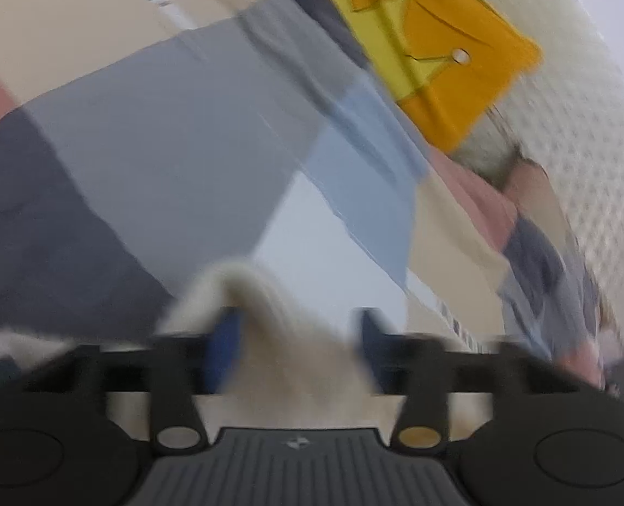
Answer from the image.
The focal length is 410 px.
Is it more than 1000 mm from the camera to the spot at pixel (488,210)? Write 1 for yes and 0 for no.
0
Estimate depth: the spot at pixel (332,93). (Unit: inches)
19.1
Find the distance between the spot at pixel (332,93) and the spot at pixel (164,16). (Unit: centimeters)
23.2
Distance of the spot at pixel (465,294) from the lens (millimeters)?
542
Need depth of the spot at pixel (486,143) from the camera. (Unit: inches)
35.6
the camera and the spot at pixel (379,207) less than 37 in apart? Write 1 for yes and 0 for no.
1
